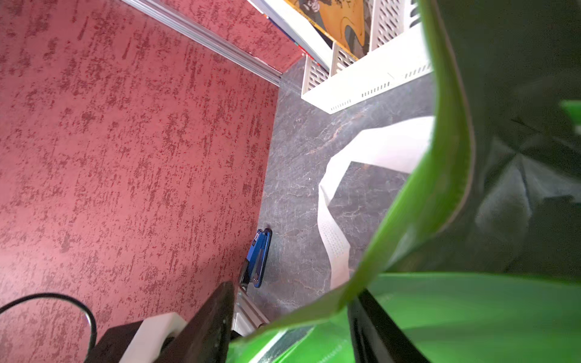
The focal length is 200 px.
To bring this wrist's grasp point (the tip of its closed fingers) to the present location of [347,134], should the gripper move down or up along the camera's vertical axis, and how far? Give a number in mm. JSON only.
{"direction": "up", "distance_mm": 134}

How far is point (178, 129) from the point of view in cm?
60.5

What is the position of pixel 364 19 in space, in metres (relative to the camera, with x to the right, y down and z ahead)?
(0.122, -0.232, 0.319)

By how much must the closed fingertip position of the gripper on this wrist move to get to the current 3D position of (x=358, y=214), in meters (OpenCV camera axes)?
(0.126, 0.010, 0.266)

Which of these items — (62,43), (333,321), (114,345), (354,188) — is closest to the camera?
(114,345)

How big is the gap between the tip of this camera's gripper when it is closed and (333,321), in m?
0.084

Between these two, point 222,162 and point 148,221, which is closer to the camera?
point 148,221

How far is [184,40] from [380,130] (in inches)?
24.86

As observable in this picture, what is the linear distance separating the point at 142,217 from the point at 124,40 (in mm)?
442

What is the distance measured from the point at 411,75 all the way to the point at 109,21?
0.723 meters

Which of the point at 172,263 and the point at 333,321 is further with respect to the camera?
the point at 172,263

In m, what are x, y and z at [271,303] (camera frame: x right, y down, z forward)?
(-0.040, 0.302, 0.523)

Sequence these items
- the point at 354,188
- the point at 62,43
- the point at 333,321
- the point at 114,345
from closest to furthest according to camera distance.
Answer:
the point at 114,345 → the point at 333,321 → the point at 354,188 → the point at 62,43

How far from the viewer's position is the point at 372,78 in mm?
337

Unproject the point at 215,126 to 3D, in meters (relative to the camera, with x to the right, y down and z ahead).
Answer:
(-0.233, -0.157, 0.667)

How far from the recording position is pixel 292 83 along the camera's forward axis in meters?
0.663

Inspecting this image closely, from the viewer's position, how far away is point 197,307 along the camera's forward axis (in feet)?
2.020

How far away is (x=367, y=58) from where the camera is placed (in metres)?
0.299

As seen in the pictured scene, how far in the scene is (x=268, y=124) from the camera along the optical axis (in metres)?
0.779

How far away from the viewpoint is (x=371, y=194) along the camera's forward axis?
348 mm

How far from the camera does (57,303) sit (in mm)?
459

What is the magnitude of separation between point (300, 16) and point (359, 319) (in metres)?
0.402

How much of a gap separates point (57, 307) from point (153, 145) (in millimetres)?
403

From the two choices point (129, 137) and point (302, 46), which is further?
point (129, 137)

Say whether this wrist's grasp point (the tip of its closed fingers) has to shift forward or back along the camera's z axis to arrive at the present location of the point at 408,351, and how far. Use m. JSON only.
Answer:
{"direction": "back", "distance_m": 0.041}

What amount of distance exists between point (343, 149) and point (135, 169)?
538 millimetres

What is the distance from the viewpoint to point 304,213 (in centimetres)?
48.4
